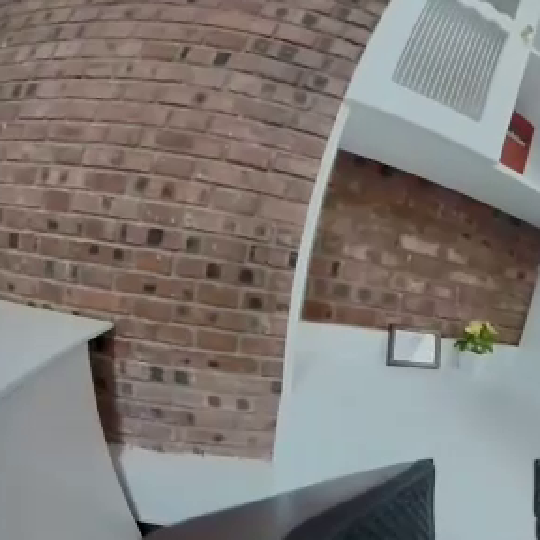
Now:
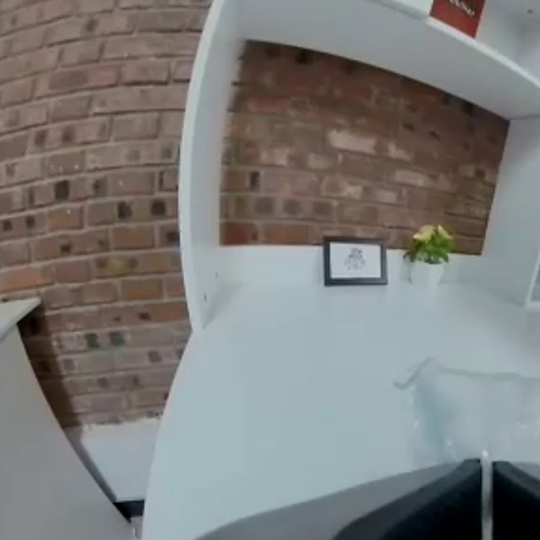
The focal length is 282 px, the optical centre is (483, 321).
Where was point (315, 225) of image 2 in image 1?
[381, 312]
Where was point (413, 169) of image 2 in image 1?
[466, 271]
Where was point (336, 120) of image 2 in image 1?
[408, 227]
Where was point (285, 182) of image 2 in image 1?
[361, 273]
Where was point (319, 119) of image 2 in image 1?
[395, 224]
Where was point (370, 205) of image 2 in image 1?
[429, 298]
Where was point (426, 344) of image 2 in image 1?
[478, 427]
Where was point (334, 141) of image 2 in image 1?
[405, 244]
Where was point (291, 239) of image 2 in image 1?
[359, 320]
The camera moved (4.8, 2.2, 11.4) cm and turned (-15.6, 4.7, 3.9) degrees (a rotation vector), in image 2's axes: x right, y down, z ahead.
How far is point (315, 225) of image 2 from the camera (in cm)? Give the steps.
In image 1: (381, 312)
Lens distortion: too large to triangulate
Estimated depth: about 62.1 cm
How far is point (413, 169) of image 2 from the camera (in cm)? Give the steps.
In image 1: (466, 271)
Lens distortion: too large to triangulate
Estimated depth: about 70.7 cm
